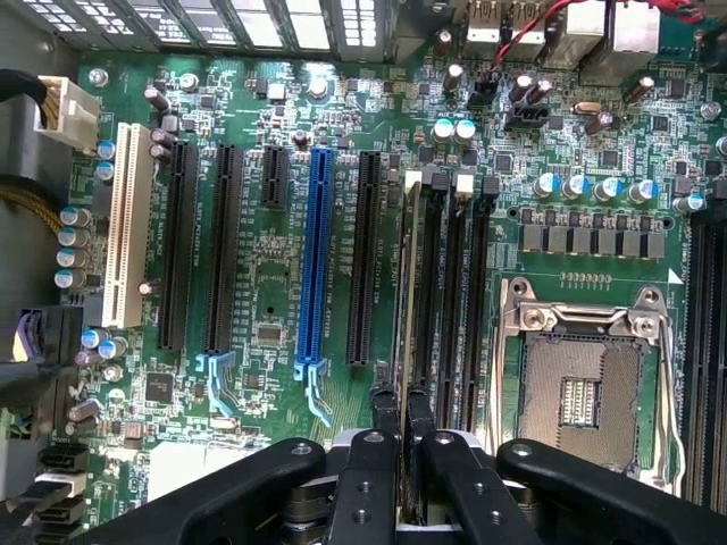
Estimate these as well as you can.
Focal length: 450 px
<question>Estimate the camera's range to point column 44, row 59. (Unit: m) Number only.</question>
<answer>0.190</answer>
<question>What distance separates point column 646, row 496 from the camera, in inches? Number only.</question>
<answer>3.2</answer>
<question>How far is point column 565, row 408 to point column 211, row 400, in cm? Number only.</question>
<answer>14.7</answer>
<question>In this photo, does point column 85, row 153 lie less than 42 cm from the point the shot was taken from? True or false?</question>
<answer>True</answer>
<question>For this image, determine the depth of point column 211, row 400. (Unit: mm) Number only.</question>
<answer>181</answer>
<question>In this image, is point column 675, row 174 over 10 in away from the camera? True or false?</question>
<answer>False</answer>
